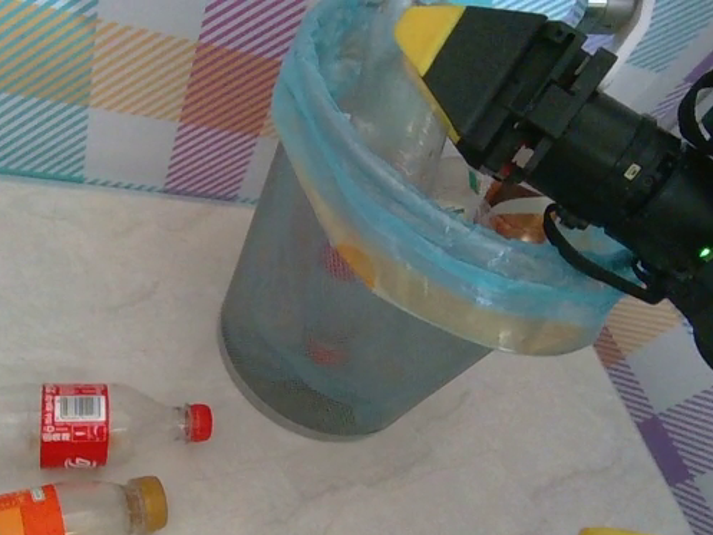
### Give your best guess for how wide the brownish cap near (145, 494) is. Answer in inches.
1.0 inches.

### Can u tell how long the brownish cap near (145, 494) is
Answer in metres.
0.039 metres.

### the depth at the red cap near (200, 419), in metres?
0.442 metres.

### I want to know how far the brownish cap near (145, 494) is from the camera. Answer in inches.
15.6 inches.

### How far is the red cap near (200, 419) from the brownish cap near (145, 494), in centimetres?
7.3 centimetres.

